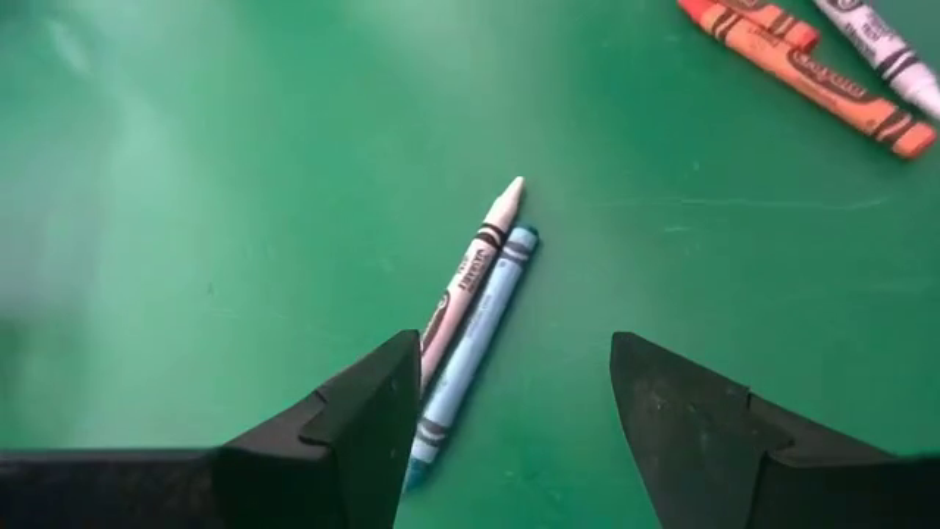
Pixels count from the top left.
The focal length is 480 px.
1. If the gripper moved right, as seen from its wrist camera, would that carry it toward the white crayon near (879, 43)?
yes
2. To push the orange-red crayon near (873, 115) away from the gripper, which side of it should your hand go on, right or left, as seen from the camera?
left
